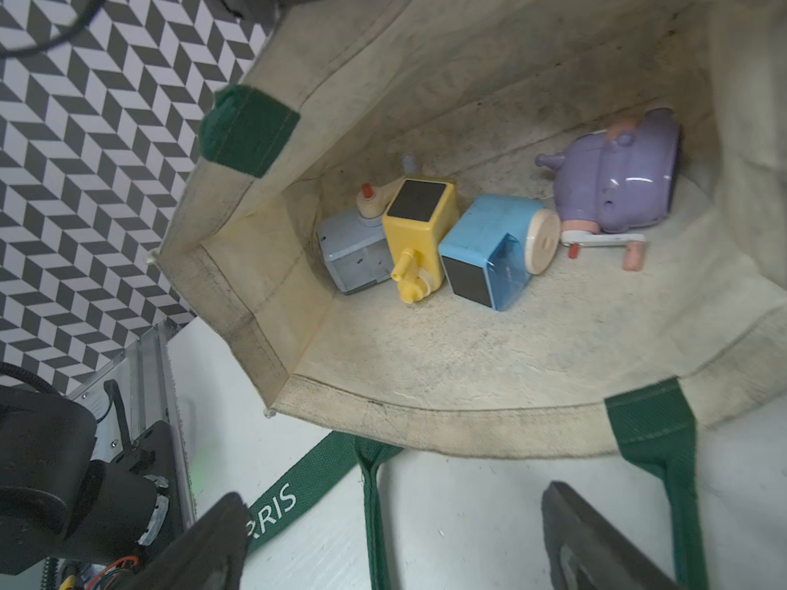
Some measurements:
(1) Give the horizontal offset in the image from the fingertips to the bag located at column 468, row 365.
Solution: Right 2.9 inches
(2) What is the projected distance from the fingertips to the bag located at column 468, row 365 along the approach direction?
Solution: Approximately 5.4 inches
